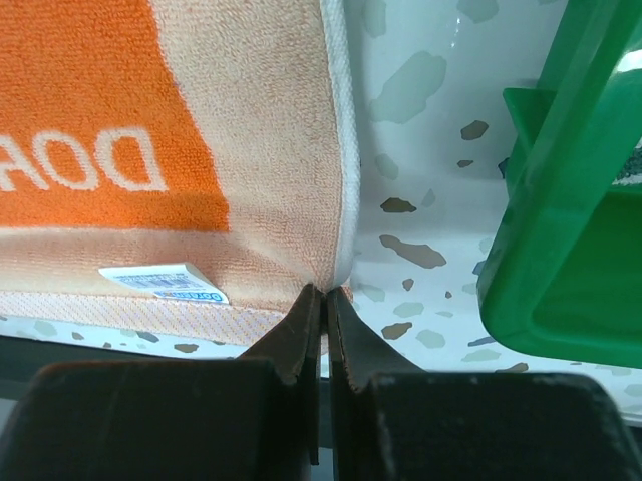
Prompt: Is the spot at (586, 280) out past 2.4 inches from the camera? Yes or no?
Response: yes

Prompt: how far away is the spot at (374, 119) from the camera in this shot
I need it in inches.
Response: roughly 5.1 inches

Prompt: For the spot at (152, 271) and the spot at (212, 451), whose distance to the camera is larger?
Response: the spot at (152, 271)

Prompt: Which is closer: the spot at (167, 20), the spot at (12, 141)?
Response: the spot at (167, 20)

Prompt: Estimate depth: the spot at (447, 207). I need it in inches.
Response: roughly 6.0 inches

